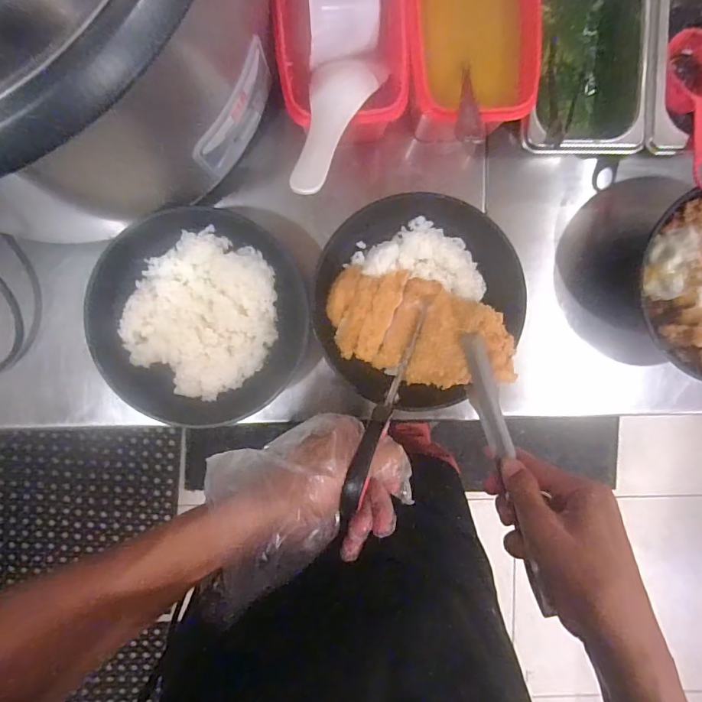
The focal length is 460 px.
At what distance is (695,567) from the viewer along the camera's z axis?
1.34 meters

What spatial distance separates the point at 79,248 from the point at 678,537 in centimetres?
163.7

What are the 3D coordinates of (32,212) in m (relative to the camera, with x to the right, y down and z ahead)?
(-0.287, -0.125, 0.418)

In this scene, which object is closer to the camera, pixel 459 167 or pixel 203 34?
pixel 203 34

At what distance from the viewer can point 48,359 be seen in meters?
0.47

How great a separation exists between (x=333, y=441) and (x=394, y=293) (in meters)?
0.15

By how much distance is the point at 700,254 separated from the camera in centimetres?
40.4

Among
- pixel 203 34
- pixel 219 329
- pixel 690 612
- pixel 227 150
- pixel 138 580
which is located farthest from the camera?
pixel 690 612

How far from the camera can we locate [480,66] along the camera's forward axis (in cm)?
40.4

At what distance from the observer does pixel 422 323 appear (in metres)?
0.41

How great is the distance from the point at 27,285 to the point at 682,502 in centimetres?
163.0

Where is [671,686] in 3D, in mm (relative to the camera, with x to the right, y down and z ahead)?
(174, 182, 252)

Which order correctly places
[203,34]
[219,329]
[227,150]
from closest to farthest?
[203,34], [227,150], [219,329]

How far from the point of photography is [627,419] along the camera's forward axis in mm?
1320

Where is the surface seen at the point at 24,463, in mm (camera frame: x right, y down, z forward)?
(-546, 189, 777)

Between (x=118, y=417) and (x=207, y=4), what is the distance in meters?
0.36

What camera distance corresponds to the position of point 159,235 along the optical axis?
1.339 feet

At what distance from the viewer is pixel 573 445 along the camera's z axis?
138.6 centimetres

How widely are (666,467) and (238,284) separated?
4.640 feet

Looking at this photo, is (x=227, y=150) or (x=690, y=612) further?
(x=690, y=612)

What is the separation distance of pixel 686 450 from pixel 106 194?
60.48 inches

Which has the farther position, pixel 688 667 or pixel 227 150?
pixel 688 667

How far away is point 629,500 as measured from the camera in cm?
135.3
